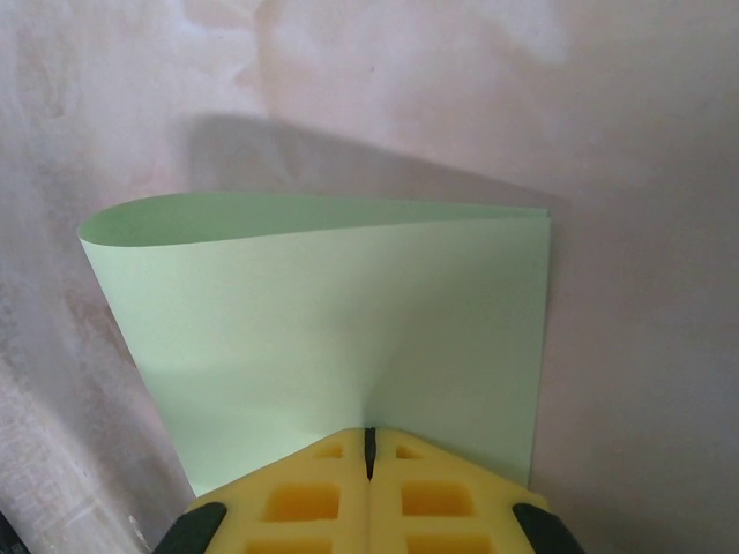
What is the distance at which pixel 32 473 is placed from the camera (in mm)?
301

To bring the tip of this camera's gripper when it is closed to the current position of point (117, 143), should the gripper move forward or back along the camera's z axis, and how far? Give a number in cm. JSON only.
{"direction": "forward", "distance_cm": 3.5}

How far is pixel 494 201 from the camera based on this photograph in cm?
6.7

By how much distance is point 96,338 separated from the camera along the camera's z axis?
0.569ft

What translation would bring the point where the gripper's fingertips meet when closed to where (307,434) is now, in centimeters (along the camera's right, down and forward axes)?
(-1.4, -0.2, 0.7)

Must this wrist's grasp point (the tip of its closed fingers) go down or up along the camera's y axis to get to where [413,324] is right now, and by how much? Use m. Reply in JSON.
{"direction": "up", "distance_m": 0.028}

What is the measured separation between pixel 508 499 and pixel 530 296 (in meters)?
0.029

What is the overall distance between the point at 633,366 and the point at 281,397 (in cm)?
6.8

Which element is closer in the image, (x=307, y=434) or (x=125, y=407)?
(x=307, y=434)

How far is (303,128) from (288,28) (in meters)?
0.018

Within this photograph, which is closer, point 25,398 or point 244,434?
point 244,434

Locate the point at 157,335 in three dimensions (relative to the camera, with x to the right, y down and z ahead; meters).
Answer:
(-0.050, 0.013, 0.106)

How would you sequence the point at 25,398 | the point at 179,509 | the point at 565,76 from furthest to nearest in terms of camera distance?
the point at 25,398
the point at 179,509
the point at 565,76

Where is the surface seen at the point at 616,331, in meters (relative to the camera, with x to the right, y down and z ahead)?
(0.033, 0.007, 0.061)

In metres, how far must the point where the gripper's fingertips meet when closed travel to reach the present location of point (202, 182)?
0.073

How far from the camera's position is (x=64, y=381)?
0.211 meters

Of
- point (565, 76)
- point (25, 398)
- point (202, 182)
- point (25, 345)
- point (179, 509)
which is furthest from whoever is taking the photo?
point (25, 398)

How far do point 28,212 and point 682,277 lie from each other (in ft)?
0.734

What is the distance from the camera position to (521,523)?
0.192 ft

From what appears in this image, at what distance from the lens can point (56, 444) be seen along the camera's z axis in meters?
0.249

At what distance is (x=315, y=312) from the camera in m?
0.085

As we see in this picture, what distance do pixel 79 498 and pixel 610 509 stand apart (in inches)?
10.94

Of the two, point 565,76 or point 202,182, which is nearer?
point 565,76

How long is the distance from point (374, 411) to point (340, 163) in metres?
0.048

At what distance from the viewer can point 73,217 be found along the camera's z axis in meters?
0.159

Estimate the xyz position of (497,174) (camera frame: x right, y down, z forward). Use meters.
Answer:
(0.018, -0.016, 0.066)

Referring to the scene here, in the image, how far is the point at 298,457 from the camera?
3.03 inches
